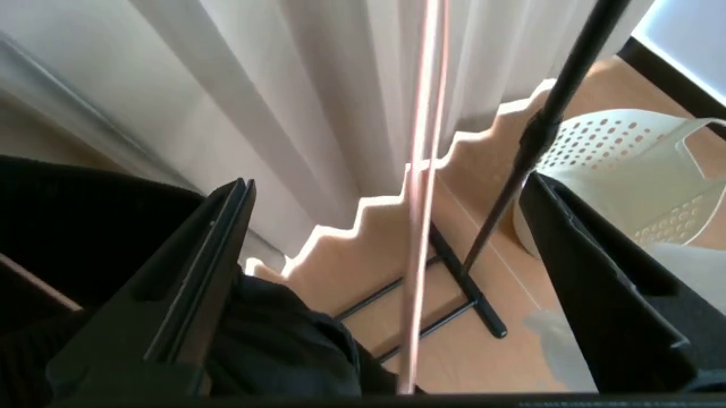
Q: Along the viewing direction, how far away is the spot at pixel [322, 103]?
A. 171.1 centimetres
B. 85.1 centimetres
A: B
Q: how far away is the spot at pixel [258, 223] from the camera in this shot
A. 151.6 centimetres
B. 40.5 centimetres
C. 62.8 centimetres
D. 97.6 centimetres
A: D
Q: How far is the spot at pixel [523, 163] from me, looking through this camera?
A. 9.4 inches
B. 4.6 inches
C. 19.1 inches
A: C
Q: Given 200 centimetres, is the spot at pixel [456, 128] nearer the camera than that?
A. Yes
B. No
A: A
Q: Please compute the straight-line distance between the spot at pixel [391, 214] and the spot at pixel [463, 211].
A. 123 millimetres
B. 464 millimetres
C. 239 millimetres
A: C
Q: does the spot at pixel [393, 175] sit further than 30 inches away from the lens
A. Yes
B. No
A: A
